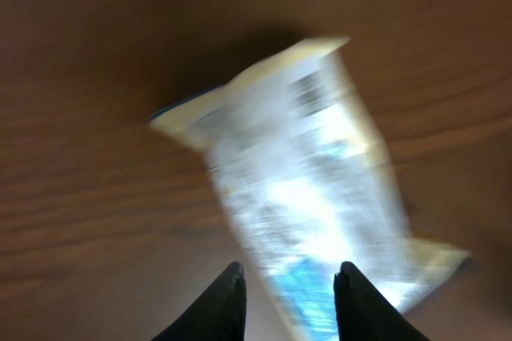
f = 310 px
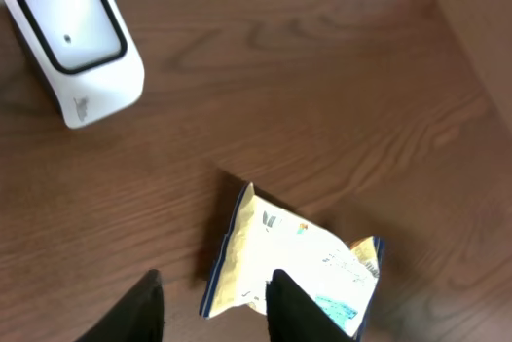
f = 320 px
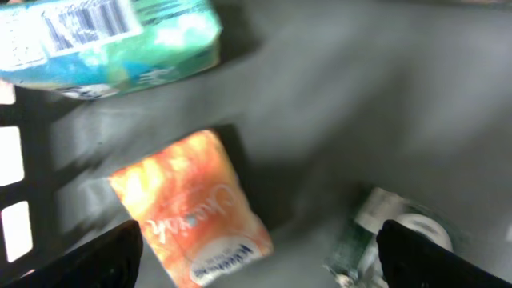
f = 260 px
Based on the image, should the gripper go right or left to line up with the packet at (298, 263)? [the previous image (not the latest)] Right
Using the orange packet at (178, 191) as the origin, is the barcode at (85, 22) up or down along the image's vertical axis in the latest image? Up
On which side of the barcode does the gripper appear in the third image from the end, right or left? Left
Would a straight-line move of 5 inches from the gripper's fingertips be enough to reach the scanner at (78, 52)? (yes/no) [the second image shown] No
